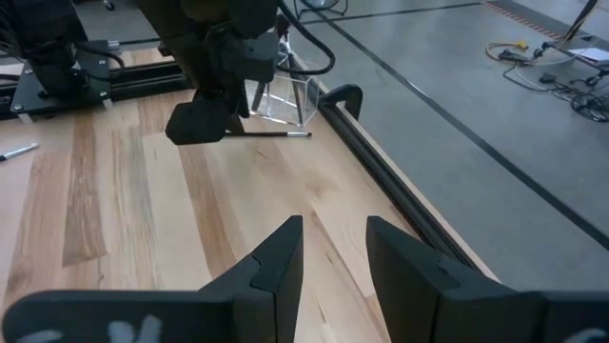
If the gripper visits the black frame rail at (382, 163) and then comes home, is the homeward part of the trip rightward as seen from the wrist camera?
No
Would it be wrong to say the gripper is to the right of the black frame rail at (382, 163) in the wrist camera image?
Yes
